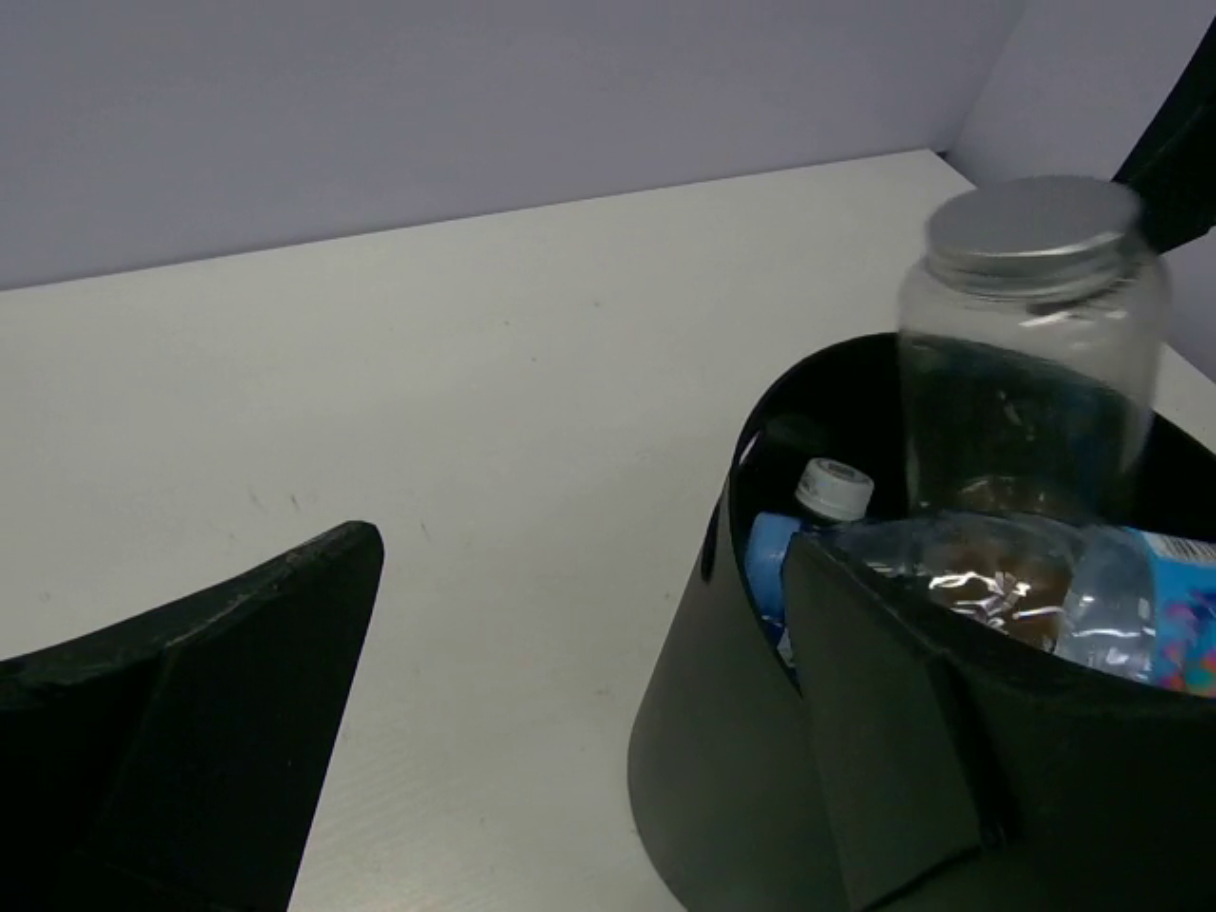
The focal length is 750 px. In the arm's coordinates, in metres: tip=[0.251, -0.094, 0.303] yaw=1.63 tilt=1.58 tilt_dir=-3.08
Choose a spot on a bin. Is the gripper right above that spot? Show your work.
Bin: pixel (721, 760)
Spot straight below the gripper: (515, 868)
Offset right in the image ~ 0.063 m
Offset up in the image ~ 0.003 m
Image right, in the arm's axes = (cos(yaw), sin(yaw)) = (cos(1.63), sin(1.63)) = (-0.059, 0.998)
Image up, in the arm's axes = (-sin(yaw), cos(yaw)) = (-0.998, -0.059)
Move = offset right * image right + offset up * image up = 0.063 * (-0.059, 0.998) + 0.003 * (-0.998, -0.059) = (-0.007, 0.063) m
Goal = tip + move = (0.251, -0.094) + (-0.007, 0.063) = (0.244, -0.031) m
Length of the move = sqrt((-0.007)**2 + 0.063**2) = 0.063 m
Lined up (within 0.02 m)? 0.063 >= 0.02, so no
